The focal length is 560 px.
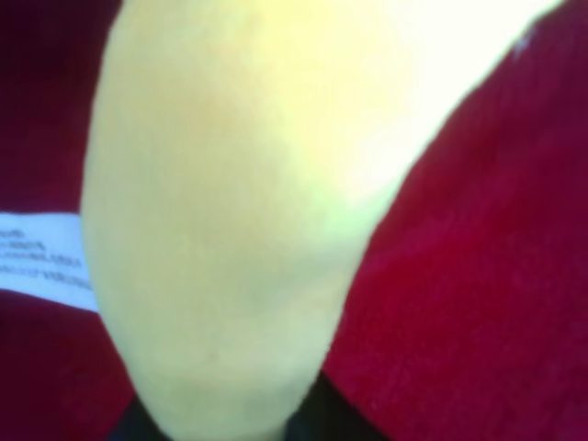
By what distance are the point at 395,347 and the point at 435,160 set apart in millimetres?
77

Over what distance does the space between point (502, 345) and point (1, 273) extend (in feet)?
0.62

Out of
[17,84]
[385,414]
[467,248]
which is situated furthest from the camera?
[385,414]

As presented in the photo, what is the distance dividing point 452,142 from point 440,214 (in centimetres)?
2.6

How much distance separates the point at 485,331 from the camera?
22.3cm

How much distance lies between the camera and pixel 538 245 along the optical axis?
0.697 feet

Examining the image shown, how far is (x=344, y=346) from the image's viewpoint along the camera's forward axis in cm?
22.4

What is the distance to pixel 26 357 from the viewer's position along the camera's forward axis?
223mm

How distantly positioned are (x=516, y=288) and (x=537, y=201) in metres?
0.04

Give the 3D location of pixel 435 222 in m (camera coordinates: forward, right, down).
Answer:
(0.208, 0.050, -0.003)

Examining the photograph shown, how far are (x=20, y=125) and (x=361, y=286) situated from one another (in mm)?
133

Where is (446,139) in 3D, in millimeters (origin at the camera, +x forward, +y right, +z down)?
(198, 51, -33)

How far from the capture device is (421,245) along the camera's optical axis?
0.21 meters

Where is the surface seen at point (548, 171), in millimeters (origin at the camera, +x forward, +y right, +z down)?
(203, 89, -22)

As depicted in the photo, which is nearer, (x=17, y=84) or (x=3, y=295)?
(x=17, y=84)

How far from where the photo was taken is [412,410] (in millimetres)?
236

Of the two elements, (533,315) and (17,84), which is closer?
(17,84)

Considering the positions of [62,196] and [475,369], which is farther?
[475,369]

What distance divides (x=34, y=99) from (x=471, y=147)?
15.0 cm

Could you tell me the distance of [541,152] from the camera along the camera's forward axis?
0.20 m

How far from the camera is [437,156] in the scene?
0.657 feet

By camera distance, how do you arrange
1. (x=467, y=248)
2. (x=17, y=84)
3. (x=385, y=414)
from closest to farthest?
(x=17, y=84) → (x=467, y=248) → (x=385, y=414)

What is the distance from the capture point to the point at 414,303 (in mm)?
219
